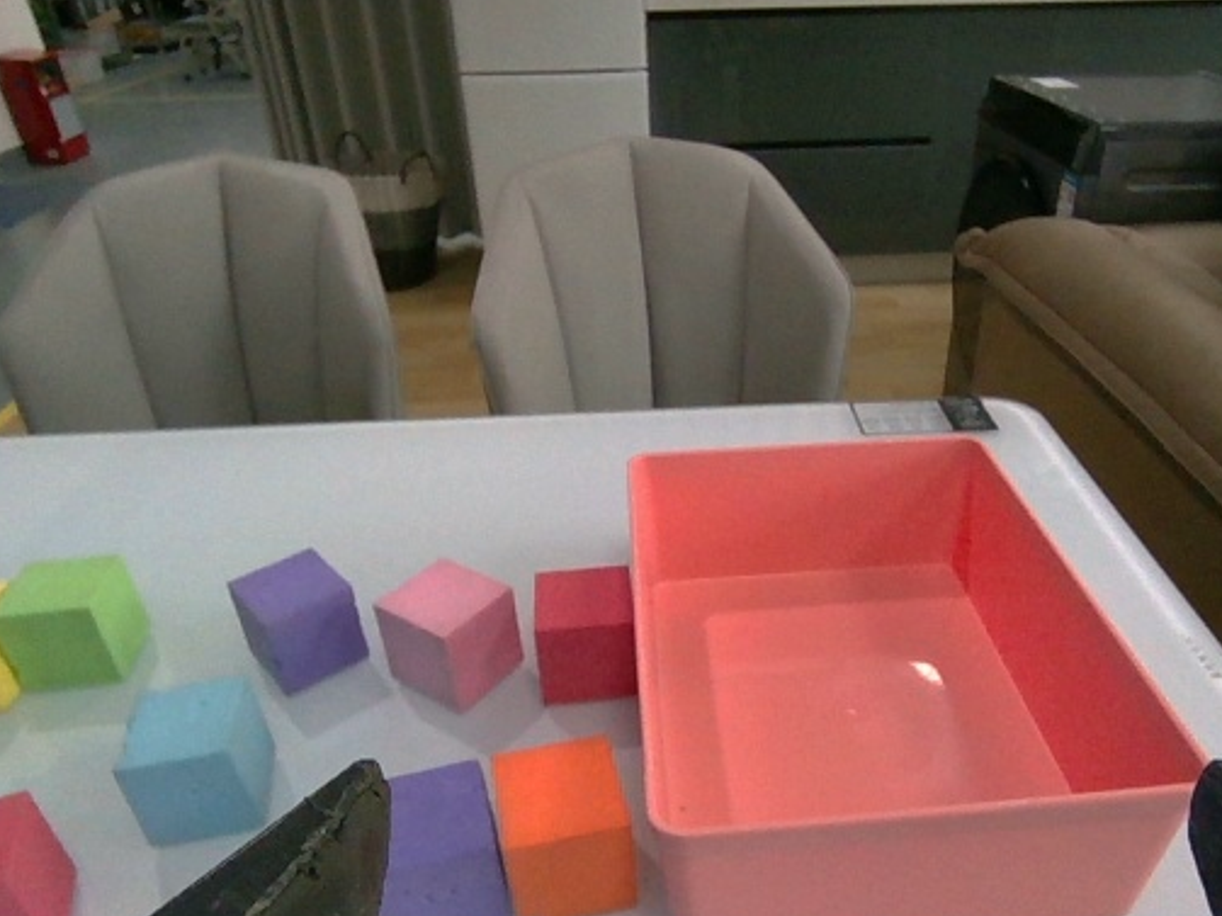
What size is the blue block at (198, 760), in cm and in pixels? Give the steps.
Actual size ≈ 8.2 cm
Edges: (115, 776), (273, 747)
Apparent size = √((273 - 115)² + (776 - 747)²) = 161 px
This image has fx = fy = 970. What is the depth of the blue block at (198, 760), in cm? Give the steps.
Depth = focal length × actual size / apparent size = 970 × 8.2 / 161 = 49.4 cm
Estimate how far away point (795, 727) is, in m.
0.574
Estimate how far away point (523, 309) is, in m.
1.082
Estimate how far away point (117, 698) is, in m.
0.602
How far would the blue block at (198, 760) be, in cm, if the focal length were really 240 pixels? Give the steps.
Depth = focal length × actual size / apparent size = 240 × 8.2 / 161 = 12.2 cm
